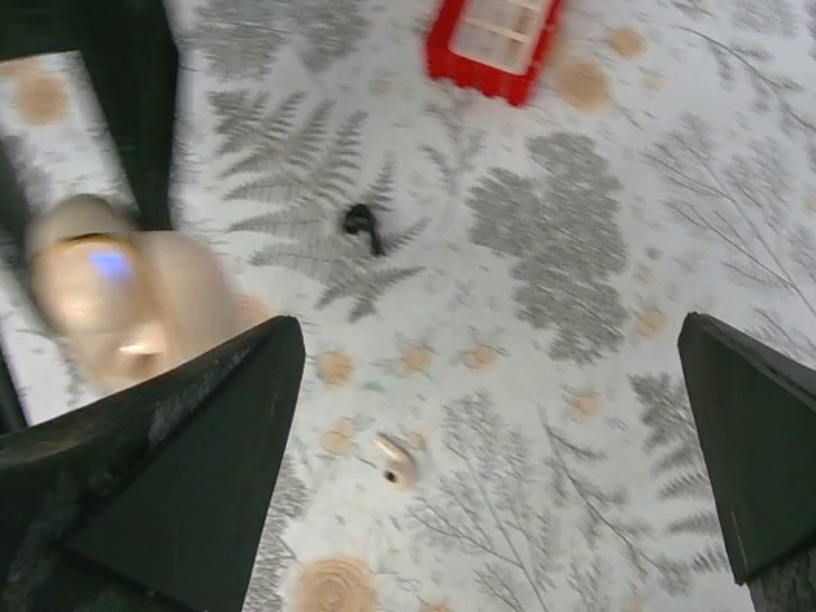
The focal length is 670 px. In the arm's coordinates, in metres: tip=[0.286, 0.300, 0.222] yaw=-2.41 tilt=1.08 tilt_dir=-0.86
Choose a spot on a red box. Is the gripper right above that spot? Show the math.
Red box: at (494, 24)
Where the gripper would land: (475, 362)
Offset right in the image ~ 0.010 m
Offset up in the image ~ 0.197 m
Image right, in the arm's axes = (cos(yaw), sin(yaw)) = (cos(-2.41), sin(-2.41)) = (-0.744, -0.668)
Image up, in the arm's axes = (-sin(yaw), cos(yaw)) = (0.668, -0.744)
Move = offset right * image right + offset up * image up = 0.010 * (-0.744, -0.668) + 0.197 * (0.668, -0.744) = (0.124, -0.153) m
Target = tip + move = (0.286, 0.300) + (0.124, -0.153) = (0.410, 0.147) m
Distance to move = sqrt(0.124**2 + (-0.153)**2) = 0.197 m
Lined up (within 0.02 m)? 0.197 >= 0.02, so no
